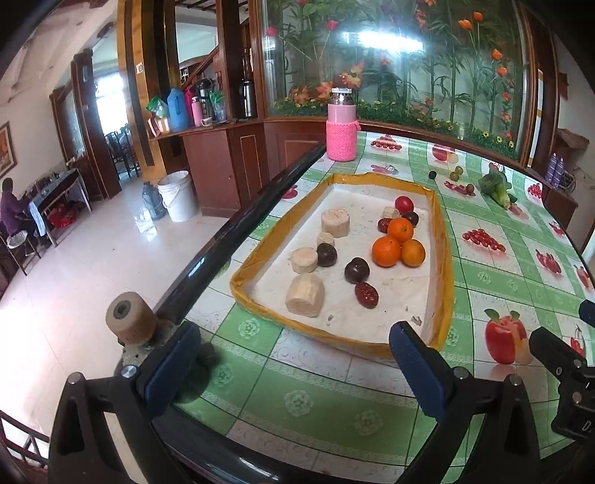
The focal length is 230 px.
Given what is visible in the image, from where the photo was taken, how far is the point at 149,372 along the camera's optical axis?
0.061 meters

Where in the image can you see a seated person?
[11,212]

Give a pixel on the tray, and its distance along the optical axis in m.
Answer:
(442,238), 0.226 m

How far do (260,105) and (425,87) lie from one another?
1044mm

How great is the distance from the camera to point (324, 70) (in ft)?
3.313

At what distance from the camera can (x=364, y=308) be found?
0.691 ft

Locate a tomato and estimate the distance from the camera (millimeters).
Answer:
[404,204], 318 millimeters

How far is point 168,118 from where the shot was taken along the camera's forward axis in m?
1.323

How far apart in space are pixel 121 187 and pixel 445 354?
4.199 m

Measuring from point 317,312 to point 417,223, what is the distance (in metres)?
0.212

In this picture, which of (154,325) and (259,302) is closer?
(154,325)

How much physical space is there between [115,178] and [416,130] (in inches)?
152.41

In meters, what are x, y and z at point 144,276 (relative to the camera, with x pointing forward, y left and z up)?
(1.330, 1.027, -0.137)

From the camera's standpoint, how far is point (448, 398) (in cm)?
5.1

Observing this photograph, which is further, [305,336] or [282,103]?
[282,103]

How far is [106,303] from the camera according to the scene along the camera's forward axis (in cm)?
115.2

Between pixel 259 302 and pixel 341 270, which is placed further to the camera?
pixel 341 270

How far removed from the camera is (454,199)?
0.377 m

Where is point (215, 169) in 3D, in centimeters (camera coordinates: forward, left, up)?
(147.8, 55.5, 61.8)

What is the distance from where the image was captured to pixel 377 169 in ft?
1.577
